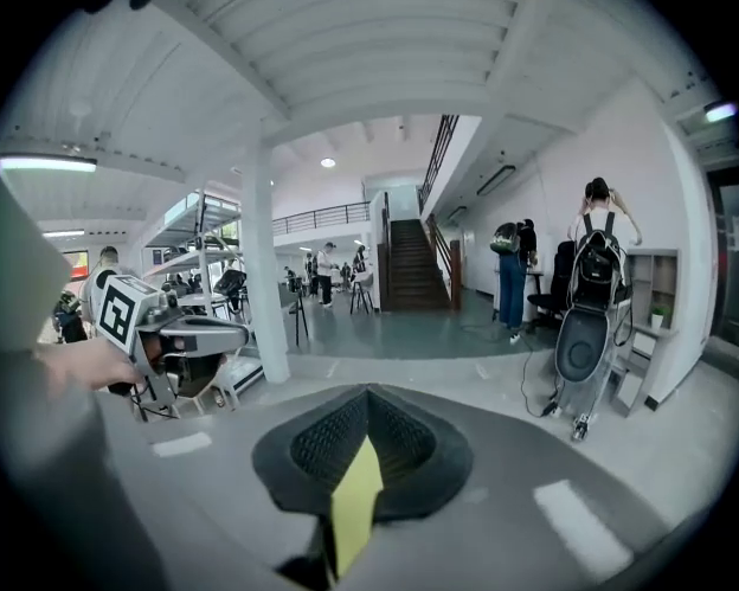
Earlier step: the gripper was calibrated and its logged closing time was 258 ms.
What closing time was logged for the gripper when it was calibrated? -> 258 ms
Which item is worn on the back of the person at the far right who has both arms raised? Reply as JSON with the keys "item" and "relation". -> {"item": "backpack", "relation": "on the person's back"}
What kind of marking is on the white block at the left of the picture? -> A black-and-white square fiducial marker
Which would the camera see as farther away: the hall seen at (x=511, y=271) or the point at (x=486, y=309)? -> The point at (x=486, y=309).
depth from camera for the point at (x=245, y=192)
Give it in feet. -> 4.7 ft.
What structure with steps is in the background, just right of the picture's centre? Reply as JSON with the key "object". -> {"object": "staircase"}
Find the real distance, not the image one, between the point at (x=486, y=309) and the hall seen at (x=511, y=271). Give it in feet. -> 4.1 ft.
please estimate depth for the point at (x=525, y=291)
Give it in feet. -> 6.9 ft.
